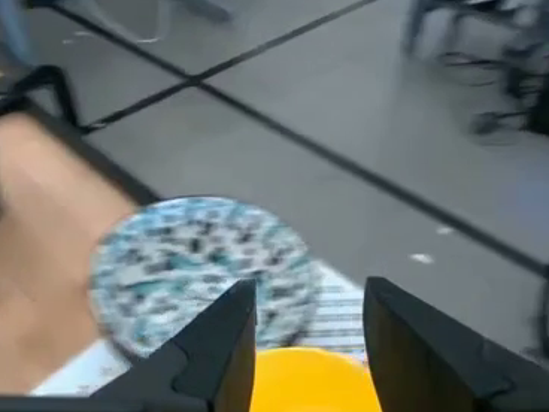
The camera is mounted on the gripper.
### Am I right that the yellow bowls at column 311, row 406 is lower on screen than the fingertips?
Yes.

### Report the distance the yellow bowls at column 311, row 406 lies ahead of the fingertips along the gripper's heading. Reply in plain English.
Along the tool axis, the yellow bowls at column 311, row 406 sits beyond the tool tip by 8.4 centimetres.

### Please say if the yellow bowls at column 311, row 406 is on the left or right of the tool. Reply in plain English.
To line up with the yellow bowls at column 311, row 406, the gripper must shift right.

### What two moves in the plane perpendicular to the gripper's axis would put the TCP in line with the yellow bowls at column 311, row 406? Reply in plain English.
To center the yellow bowls at column 311, row 406 on the tool axis, the gripper moves 1.4 centimetres to the right and 10.8 centimetres down.

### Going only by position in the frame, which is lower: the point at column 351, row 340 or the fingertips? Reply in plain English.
The point at column 351, row 340 is lower in the frame.

